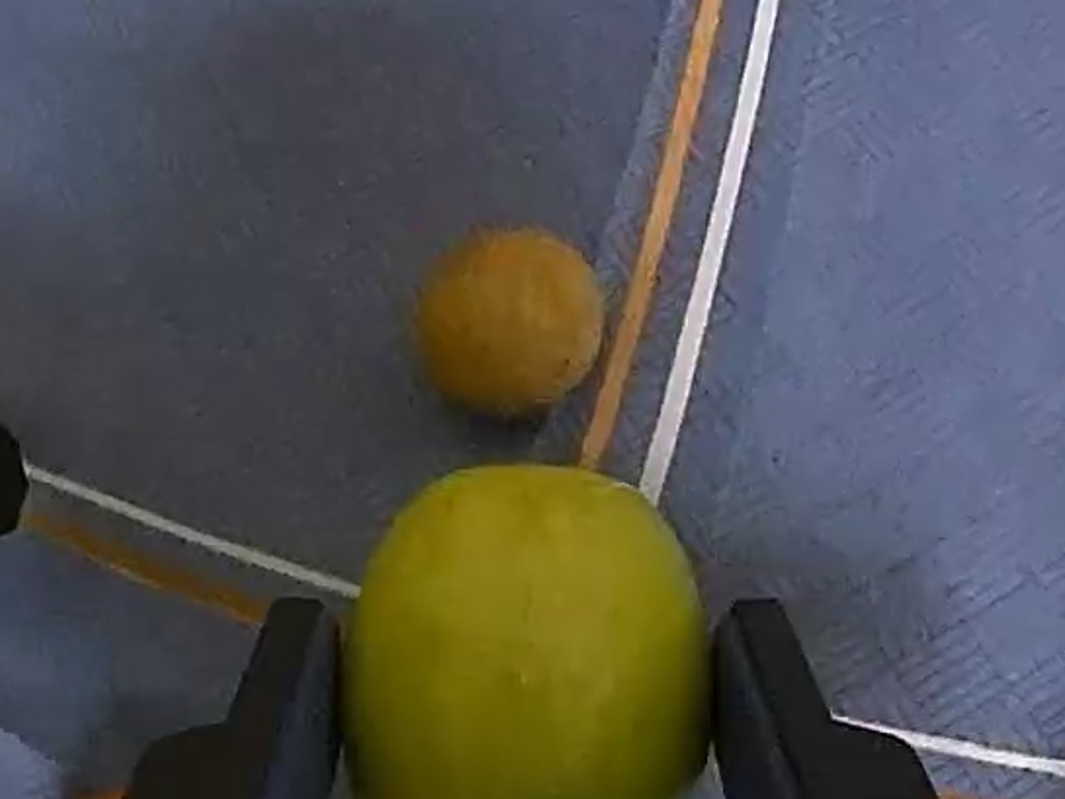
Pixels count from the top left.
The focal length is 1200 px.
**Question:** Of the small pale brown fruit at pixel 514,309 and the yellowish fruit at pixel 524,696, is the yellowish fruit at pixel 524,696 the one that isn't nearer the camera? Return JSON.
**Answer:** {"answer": "no"}

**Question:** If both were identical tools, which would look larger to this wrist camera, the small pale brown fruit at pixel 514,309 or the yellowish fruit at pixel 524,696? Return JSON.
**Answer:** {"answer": "the yellowish fruit"}

